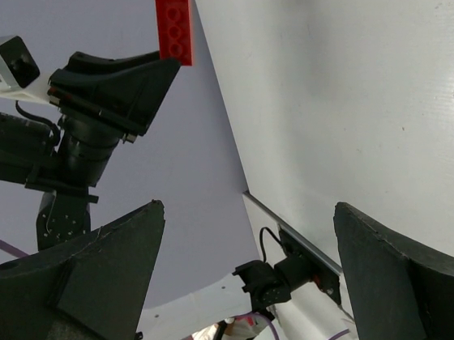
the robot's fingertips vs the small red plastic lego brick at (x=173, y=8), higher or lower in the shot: lower
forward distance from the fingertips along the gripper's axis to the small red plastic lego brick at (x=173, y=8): 22.3 cm
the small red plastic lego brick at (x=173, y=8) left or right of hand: left
